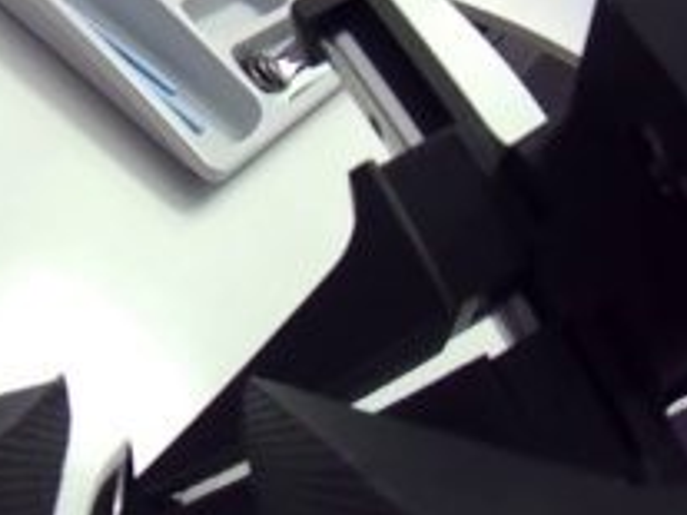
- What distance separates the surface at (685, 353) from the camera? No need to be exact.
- About 12 cm.
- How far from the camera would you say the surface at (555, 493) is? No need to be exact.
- About 6 cm.
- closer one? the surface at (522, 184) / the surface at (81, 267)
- The surface at (522, 184).
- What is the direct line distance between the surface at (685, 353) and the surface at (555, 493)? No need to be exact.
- About 7 cm.
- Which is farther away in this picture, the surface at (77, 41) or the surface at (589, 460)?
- The surface at (77, 41).
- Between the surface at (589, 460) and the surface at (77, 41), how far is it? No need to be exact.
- About 42 cm.
